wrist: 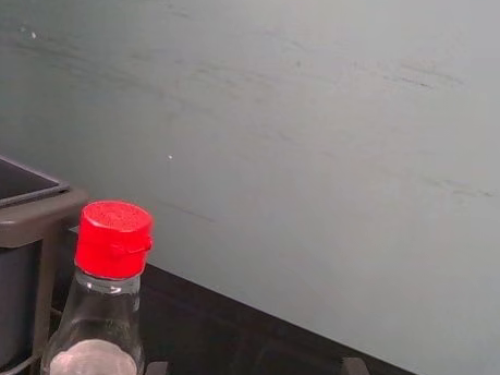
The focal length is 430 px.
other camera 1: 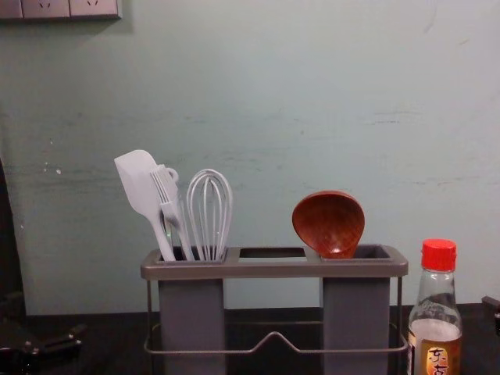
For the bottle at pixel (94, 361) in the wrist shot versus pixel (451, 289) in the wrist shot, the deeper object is pixel (451, 289) in the wrist shot.
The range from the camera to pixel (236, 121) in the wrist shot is 72.6 cm.
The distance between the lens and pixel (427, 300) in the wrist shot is 69.7 cm.
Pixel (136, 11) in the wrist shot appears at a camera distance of 73.3 cm.
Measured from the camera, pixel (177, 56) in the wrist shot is 73.1 cm away.
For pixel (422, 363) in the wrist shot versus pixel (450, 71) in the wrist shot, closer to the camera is pixel (450, 71) in the wrist shot.
